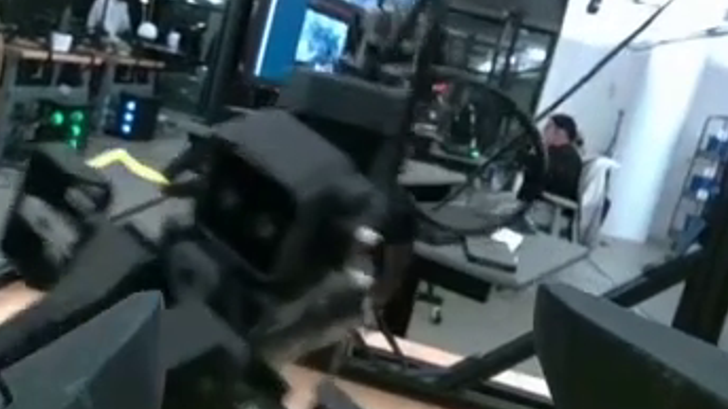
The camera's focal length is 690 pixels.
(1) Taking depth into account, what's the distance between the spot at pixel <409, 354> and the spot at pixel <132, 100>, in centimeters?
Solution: 508.2 cm
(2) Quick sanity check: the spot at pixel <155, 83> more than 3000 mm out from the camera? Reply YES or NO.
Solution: YES
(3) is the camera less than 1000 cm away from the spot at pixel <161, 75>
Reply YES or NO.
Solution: YES
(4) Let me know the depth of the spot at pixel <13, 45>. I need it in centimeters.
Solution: 414.8 cm
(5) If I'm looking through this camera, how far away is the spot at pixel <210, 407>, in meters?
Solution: 0.211 m
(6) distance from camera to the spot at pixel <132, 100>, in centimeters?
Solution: 542.6 cm
